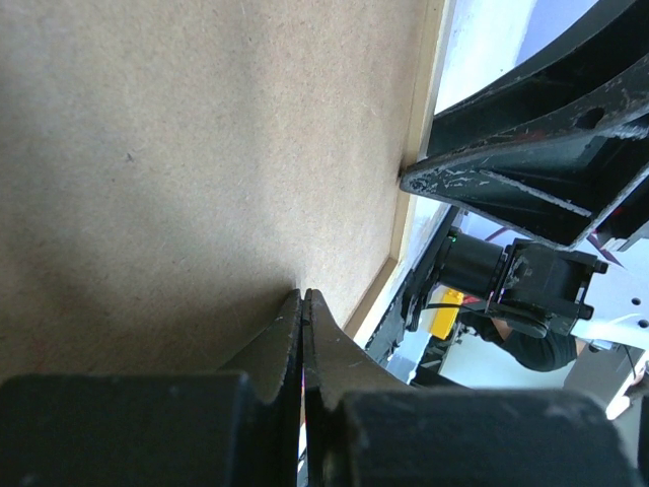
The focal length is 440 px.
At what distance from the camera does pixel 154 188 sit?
76 mm

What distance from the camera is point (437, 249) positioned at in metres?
0.460

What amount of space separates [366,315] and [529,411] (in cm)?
20.7

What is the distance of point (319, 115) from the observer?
4.67 inches

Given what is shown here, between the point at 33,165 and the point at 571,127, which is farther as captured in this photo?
the point at 571,127

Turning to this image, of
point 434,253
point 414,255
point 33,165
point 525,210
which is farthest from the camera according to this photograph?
point 434,253

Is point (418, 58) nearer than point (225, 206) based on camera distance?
No

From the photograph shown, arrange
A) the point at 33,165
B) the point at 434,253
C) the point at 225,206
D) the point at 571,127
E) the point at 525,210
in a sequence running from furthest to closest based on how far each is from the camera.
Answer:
1. the point at 434,253
2. the point at 525,210
3. the point at 571,127
4. the point at 225,206
5. the point at 33,165

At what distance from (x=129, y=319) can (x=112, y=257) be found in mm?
15

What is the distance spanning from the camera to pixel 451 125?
20.9cm

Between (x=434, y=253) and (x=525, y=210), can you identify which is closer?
(x=525, y=210)

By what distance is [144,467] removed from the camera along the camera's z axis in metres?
0.029

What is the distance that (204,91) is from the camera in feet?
0.254

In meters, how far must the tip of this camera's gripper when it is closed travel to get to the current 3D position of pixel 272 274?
0.024

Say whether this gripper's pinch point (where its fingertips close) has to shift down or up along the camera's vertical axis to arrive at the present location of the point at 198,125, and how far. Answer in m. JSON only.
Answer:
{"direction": "up", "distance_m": 0.041}

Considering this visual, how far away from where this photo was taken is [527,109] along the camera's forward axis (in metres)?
0.196

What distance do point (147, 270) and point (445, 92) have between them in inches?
9.12

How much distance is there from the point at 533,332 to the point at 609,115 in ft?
1.103

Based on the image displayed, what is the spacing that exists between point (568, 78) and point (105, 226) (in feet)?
0.620

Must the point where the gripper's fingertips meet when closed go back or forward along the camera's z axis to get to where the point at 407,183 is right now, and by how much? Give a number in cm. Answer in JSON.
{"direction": "forward", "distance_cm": 5.6}

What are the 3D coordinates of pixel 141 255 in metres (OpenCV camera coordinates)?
(-0.034, 0.002, 0.079)

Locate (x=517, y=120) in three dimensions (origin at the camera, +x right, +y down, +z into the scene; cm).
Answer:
(8.7, -5.6, 20.1)

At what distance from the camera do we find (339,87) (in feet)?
0.401

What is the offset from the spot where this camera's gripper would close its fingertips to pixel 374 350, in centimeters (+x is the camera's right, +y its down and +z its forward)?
(5.1, 7.3, 23.3)

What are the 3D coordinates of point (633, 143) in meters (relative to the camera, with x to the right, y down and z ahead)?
(0.111, -0.036, 0.162)

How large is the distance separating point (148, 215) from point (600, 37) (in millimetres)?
181

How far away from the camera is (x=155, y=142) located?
2.84 inches
